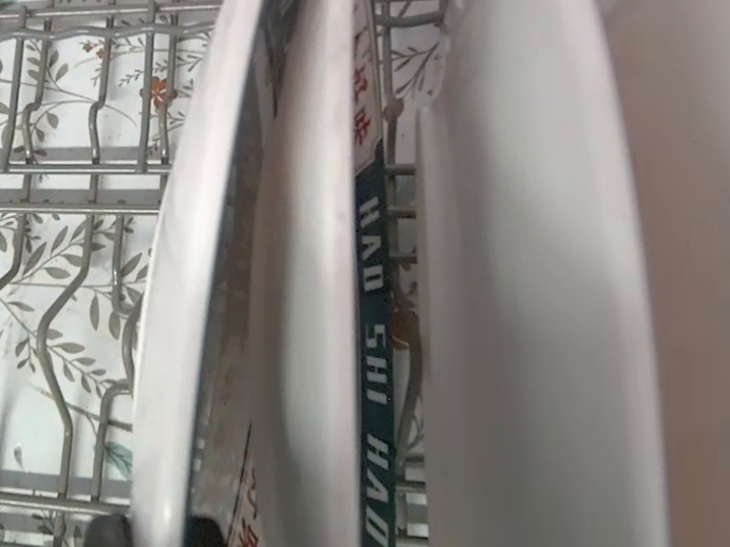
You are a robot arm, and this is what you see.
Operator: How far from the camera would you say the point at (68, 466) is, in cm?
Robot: ~23.6 cm.
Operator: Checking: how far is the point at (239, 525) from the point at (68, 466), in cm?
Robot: ~14.1 cm.
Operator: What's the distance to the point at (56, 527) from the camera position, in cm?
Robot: ~23.2 cm.
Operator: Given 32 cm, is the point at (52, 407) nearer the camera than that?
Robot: Yes.
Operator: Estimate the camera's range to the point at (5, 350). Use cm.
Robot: ~24.1 cm.
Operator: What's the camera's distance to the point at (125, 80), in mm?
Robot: ~264 mm.
